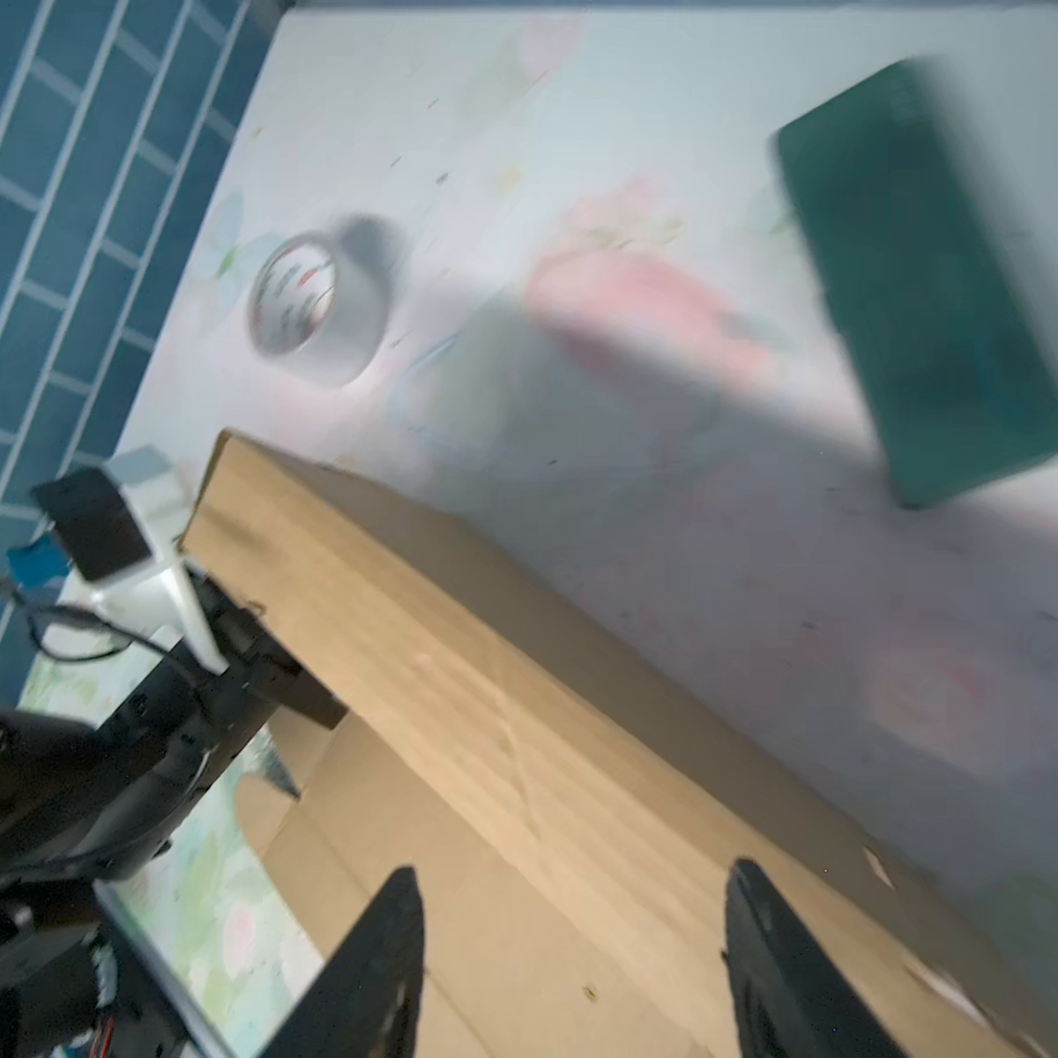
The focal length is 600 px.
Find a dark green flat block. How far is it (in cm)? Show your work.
Position in the image: (915, 275)
Edge pixels: (849, 88), (994, 481)
Span in the image = √((994 - 849)² + (481 - 88)²) = 419 px
Physical span ≈ 19.8 cm
Distance from the camera = focal length × physical span / span in the image = 600 × 19.8 / 419 = 28.4 cm
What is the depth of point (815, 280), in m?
0.319
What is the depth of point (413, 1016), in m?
0.087
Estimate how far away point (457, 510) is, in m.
0.393
